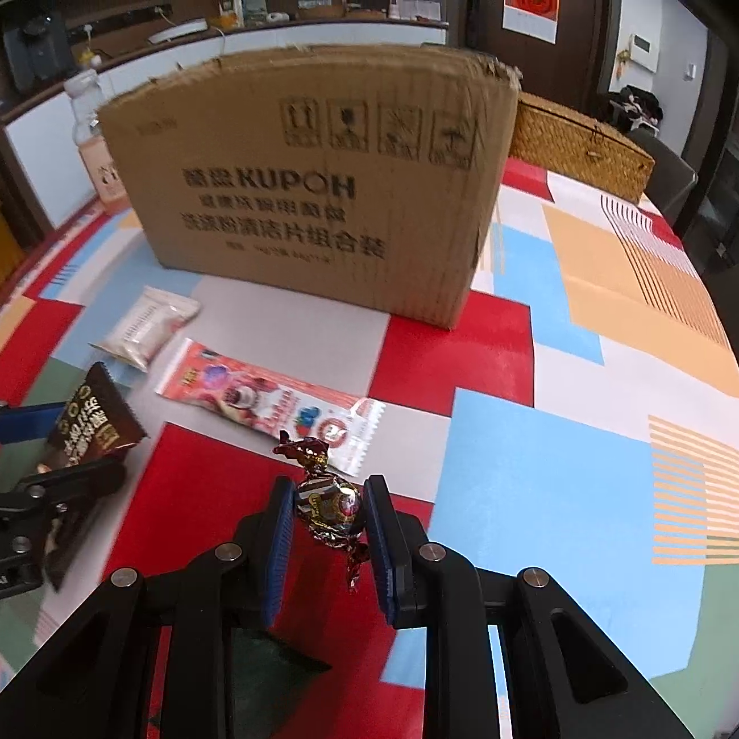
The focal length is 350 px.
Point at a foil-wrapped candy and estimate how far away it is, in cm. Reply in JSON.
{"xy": [328, 501], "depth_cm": 10.2}
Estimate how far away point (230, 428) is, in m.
0.182
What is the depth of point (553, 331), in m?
0.203
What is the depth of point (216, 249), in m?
0.215
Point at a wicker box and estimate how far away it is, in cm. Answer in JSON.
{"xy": [558, 140], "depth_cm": 30.3}
